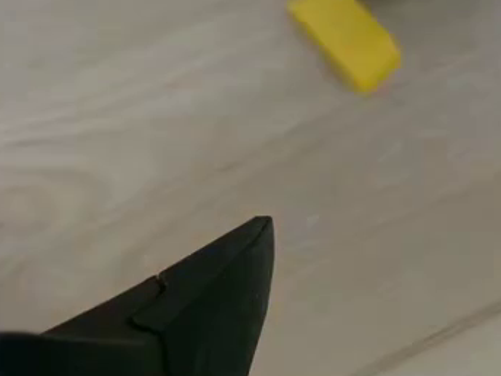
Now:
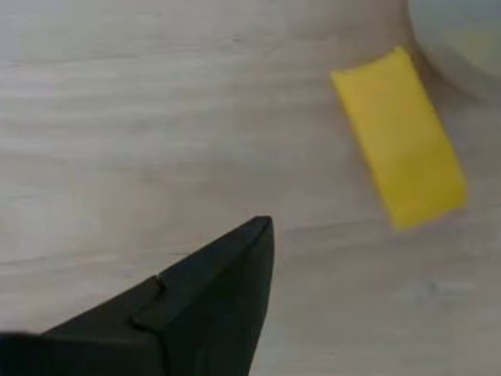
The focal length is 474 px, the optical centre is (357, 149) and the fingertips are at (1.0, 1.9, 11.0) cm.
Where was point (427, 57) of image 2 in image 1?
out of view
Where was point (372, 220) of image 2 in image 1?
[347, 104]
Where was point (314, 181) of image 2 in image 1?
[300, 89]
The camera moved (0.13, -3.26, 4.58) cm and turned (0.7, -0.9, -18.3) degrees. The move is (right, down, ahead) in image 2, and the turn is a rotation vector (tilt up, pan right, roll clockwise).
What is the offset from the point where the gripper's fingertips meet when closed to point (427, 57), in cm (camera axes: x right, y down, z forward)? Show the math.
Match in image 1: out of view, so can't triangulate
Estimated depth ≈ 11.3 cm
Right of the camera = (x - centre x) × depth / focal length = (427 - 357) × 11.3 / 474 = 1.7 cm
Down from the camera = (y - centre y) × depth / focal length = (57 - 149) × 11.3 / 474 = -2.2 cm
Offset = (right, down, depth) - fingertips = (1.7, -2.2, 11.3) - (1.0, 1.9, 11.0) = (0.7, -4.1, 0.3) cm
Between the fingers? no
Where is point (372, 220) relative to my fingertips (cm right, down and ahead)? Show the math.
Match in image 1: (347, 104)
Lens distortion: small
With the camera's turn undone = (347, 104) rotated by (-0.7, 0.9, 18.3) degrees = (368, 110)
Parallax in y = 110 - 220 = -110 px
Pixels from centre = 110 - 149 = -39 px
Depth = (focal length × move down - pixels from centre × move ahead) / parallax = (474 × (-3.26) - (-39) × 4.58) / (-110) = (-1545.24 - (-178.62)) / (-110) = -1366.62 / (-110) = 12.4 cm
Right of the camera = (x - centre x) × depth / focal length = (372 - 357) × 12.4 / 474 = 0.4 cm
Down from the camera = (y - centre y) × depth / focal length = (220 - 149) × 12.4 / 474 = 1.9 cm
Offset = (right, down, depth) - fingertips = (0.4, 1.9, 12.4) - (1.0, 1.9, 11.0) = (-0.6, 0.0, 1.4) cm
Between the fingers? maybe
